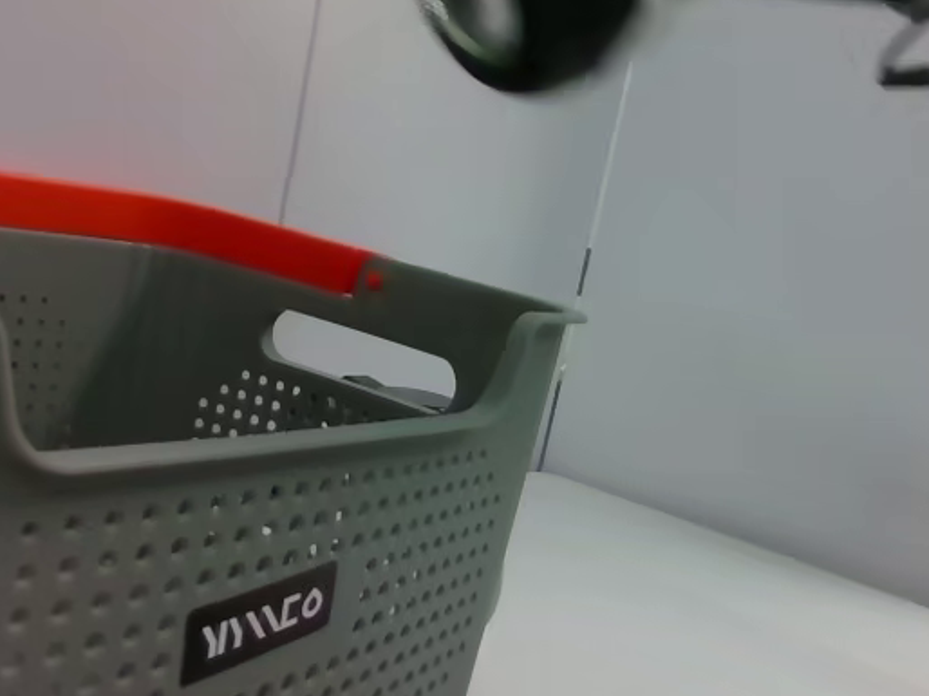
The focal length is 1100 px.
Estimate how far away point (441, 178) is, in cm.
76.4
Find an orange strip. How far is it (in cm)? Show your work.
Location: (18, 203)
Endpoints: (172, 248), (181, 201)
Size in pixels = √((181 - 172)² + (248 - 201)²) = 48 px
Real size ≈ 2.3 cm
Distance = focal length × real size / size in pixels = 1100 × 2.3 / 48 = 52.7 cm
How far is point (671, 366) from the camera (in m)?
0.965
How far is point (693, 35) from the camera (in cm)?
94.1
